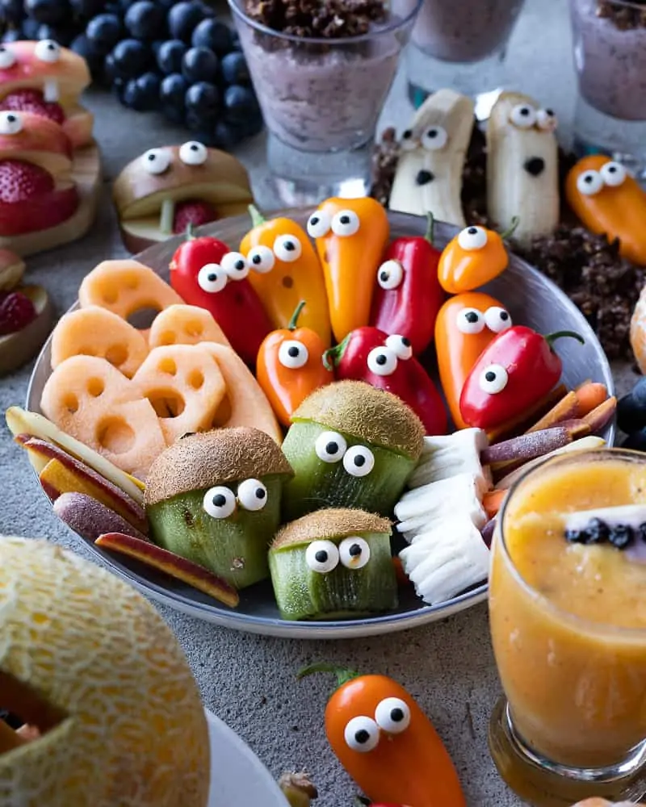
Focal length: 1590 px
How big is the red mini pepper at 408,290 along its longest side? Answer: About 7.0 cm.
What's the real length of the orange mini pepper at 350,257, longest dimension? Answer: About 7.1 cm.
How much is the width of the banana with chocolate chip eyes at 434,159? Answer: About 3.5 cm.
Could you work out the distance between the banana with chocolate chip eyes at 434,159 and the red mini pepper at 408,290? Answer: About 12.1 cm.
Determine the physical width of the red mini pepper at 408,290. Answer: About 3.5 cm.
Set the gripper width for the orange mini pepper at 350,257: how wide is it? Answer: About 3.1 cm.
